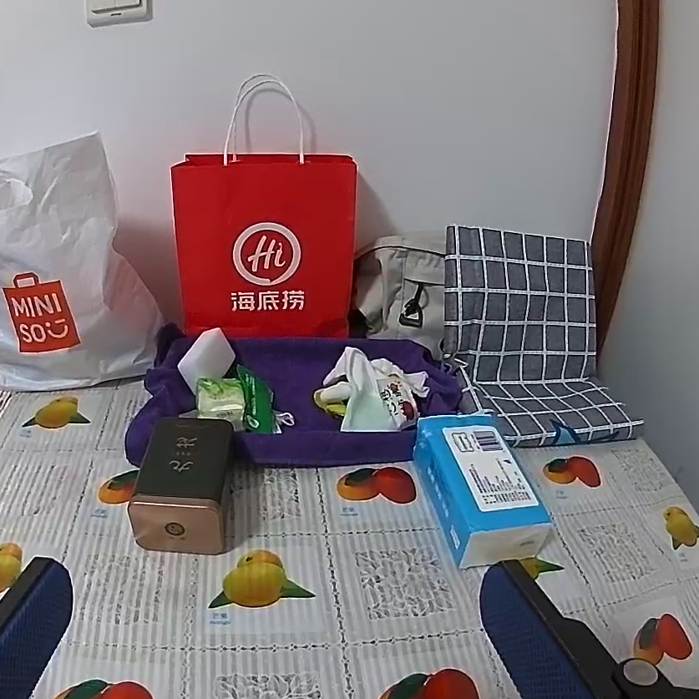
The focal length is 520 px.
Would a sticker reading 'bigger of the pair' be misplaced if it went on the white Miniso bag seen at column 48, row 291 rather than the dark tin box seen at column 183, row 496?

no

As a diptych made by cutting this image in two, which panel shows the blue tissue pack, left or right?

right

